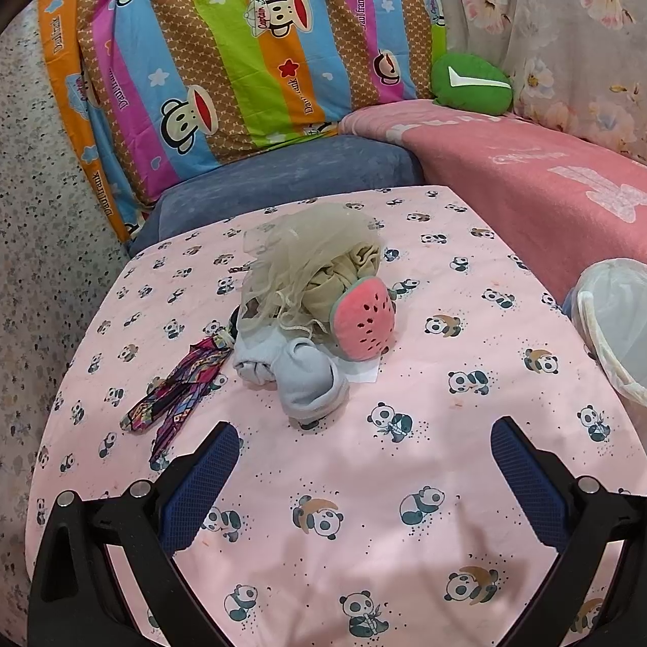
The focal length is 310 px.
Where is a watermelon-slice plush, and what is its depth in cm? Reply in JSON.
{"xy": [362, 317], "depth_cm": 23.3}
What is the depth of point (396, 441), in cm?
22.4
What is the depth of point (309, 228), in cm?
23.6
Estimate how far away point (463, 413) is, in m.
0.233
